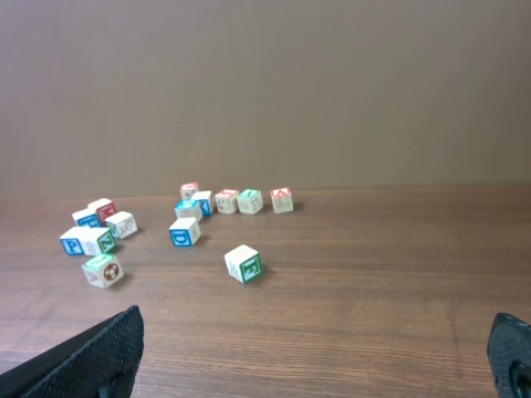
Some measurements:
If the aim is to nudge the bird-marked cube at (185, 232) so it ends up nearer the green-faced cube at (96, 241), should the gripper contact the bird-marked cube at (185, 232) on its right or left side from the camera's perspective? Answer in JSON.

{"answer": "right"}

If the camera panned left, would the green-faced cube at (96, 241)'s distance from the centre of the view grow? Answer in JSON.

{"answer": "no"}

